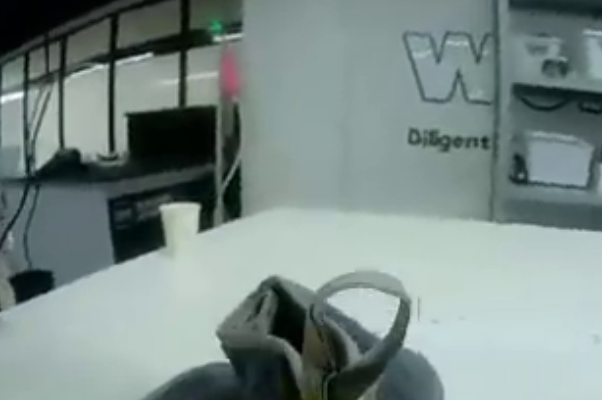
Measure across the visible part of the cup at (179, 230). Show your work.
True size ~ 8.5 cm
Endpoints: (179, 202), (179, 251)
Size in pixels = 251 - 202 = 49 px
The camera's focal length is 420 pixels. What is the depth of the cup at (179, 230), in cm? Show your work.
Depth = focal length * true size / size in pixels = 420 * 8.5 / 49 = 72.9 cm
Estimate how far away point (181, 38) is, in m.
3.485
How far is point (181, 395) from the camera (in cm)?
26.1
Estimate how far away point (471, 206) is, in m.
2.552
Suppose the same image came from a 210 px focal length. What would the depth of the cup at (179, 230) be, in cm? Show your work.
Depth = focal length * true size / size in pixels = 210 * 8.5 / 49 = 36.4 cm
